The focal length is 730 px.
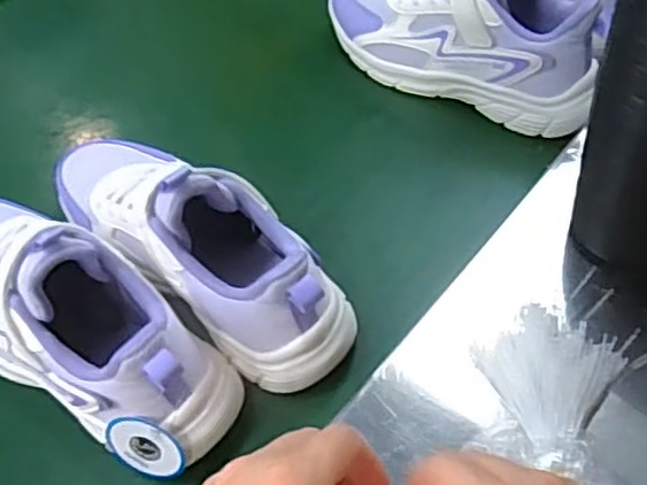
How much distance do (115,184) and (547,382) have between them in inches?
12.35

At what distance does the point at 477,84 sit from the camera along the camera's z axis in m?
0.583

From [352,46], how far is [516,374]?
1.114 ft

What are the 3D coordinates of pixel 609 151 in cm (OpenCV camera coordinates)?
(17.3, -5.5, 42.3)

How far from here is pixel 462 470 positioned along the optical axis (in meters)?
0.290

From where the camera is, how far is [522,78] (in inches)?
21.78

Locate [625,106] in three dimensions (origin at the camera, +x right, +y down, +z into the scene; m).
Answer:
(0.175, -0.079, 0.404)

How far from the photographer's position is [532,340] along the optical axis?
1.440 ft

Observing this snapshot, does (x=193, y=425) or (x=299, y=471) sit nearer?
(x=299, y=471)

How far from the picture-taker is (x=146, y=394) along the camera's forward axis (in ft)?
1.373

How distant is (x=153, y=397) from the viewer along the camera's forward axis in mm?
420

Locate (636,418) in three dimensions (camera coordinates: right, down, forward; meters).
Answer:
(0.188, 0.106, 0.416)

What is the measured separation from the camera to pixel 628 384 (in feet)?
1.395

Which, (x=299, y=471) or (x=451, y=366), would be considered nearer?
(x=299, y=471)

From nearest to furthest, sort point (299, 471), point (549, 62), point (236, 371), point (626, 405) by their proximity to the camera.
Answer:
point (299, 471), point (626, 405), point (236, 371), point (549, 62)

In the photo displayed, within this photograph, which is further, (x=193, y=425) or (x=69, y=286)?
(x=69, y=286)

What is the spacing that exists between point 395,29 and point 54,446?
401mm

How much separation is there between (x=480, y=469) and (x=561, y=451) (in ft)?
0.401

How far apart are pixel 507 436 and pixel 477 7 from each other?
1.037 ft

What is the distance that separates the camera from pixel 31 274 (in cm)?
41.3

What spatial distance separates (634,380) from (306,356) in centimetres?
20.4

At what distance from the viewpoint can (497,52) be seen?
1.806 feet

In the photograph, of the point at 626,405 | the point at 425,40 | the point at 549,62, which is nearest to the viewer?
the point at 626,405
